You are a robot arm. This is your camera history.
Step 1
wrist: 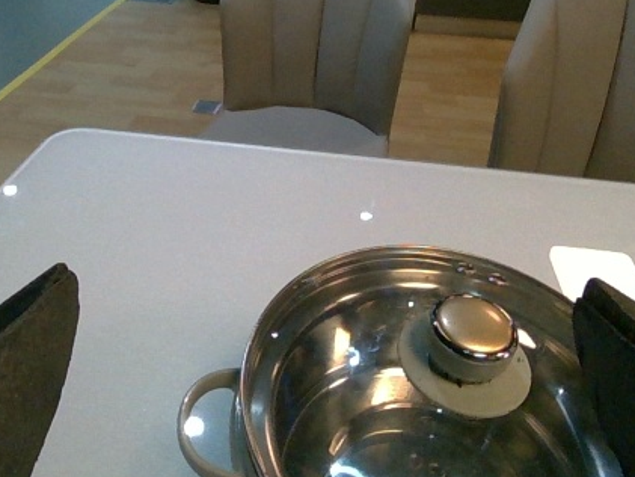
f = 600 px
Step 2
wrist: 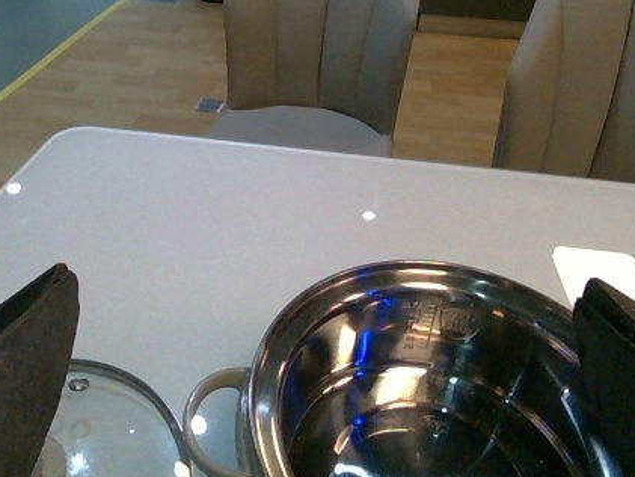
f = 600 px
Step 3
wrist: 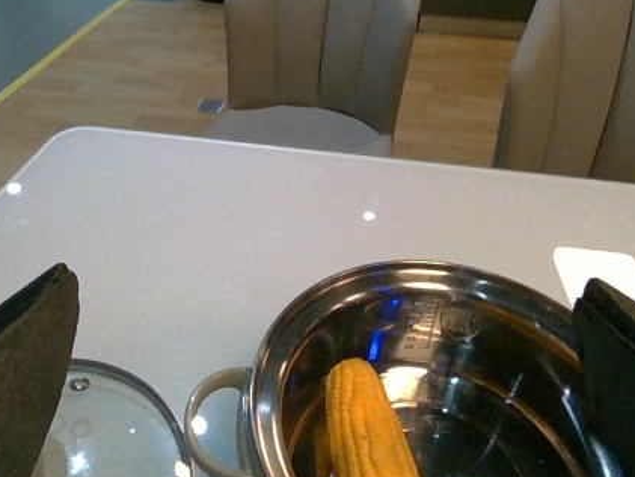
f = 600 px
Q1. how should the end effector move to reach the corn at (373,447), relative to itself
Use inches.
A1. Right: 1.9 inches, down: 8.8 inches and forward: 5.0 inches

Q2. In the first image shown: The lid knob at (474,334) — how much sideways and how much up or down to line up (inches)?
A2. Right: 3.7 inches and down: 6.1 inches

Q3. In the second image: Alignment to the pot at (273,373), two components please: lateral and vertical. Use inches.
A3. Left: 0.2 inches and down: 8.4 inches

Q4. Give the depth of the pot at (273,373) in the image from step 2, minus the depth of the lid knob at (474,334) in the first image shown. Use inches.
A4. 2.0 inches

